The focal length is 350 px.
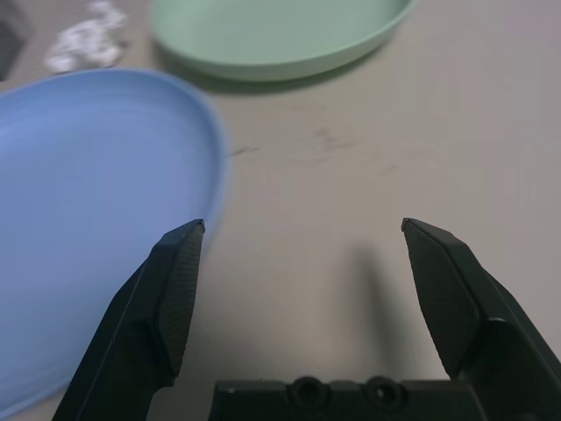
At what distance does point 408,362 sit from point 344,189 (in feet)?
0.292

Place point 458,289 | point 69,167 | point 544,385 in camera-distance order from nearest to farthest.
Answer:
point 544,385 < point 458,289 < point 69,167

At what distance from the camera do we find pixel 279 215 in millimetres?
184

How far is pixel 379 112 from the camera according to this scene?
21.7 cm

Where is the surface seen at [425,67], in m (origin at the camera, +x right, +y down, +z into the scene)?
(0.101, -0.097, 0.235)

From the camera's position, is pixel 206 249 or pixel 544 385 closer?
pixel 544 385

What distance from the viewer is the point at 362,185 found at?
18.8 cm

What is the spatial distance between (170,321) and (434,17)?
0.957 feet

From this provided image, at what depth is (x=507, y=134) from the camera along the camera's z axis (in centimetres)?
19.5

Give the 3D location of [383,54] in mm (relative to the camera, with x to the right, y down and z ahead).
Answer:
(77, -113, 250)

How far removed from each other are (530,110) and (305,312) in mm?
179

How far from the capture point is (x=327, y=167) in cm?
19.8

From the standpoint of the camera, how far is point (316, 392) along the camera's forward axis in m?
0.060

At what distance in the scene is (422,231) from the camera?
110 mm

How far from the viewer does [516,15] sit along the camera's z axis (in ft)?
0.826

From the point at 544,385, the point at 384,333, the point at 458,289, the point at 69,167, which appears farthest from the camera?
the point at 69,167

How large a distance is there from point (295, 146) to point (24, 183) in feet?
0.562

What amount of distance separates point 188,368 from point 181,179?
0.104 m

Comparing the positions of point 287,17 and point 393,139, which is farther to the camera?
point 287,17

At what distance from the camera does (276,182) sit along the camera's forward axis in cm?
19.6

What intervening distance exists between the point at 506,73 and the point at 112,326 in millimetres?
261

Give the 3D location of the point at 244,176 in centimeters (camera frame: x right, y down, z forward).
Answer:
(-1.8, -2.0, 20.2)

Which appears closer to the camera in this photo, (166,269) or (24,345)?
(166,269)
